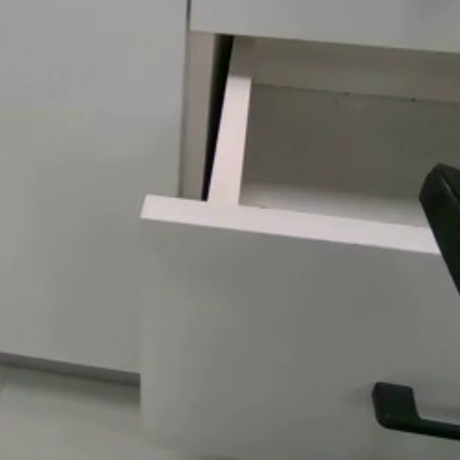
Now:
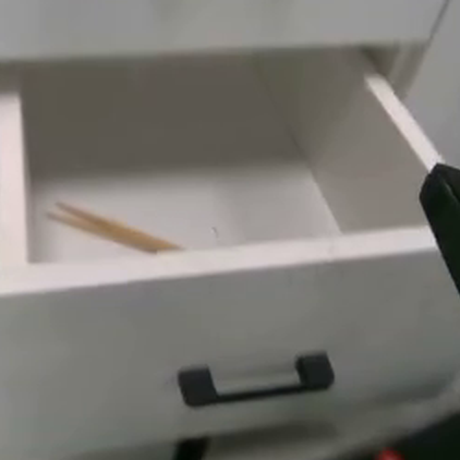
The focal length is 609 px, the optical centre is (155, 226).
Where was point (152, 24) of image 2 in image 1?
[409, 13]
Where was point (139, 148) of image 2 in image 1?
[357, 172]
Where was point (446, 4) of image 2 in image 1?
out of view
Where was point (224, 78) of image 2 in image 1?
out of view
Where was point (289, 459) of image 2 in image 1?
out of view
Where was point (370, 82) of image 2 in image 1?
out of view
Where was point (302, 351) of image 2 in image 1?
out of view
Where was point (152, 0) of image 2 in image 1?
out of view
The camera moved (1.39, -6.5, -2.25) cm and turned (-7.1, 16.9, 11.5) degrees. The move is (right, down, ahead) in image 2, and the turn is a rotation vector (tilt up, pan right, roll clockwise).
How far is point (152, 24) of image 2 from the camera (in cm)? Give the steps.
In image 1: (409, 13)
Lens distortion: small
Corrected for the turn = (409, 13) rotated by (7.1, -16.9, -11.5) degrees = (172, -88)
Parallax in y = -88 - 24 = -112 px
Pixels from centre = -88 - 226 = -314 px
Depth = (focal length · move down - pixels from centre · move ahead) / parallax = (609 · (-6.5) - (-314) · (-2.25)) / (-112) = (-3958.5 - 706.5) / (-112) = -4665 / (-112) = 41.7 cm
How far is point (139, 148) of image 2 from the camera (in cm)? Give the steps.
In image 1: (357, 172)
Lens distortion: small
Corrected for the turn = (357, 172) rotated by (7.1, -16.9, -11.5) degrees = (152, 78)
Parallax in y = 78 - 148 = -70 px
Pixels from centre = 78 - 226 = -148 px
Depth = (focal length · move down - pixels from centre · move ahead) / parallax = (609 · (-6.5) - (-148) · (-2.25)) / (-70) = (-3958.5 - 333) / (-70) = -4291.5 / (-70) = 61.3 cm
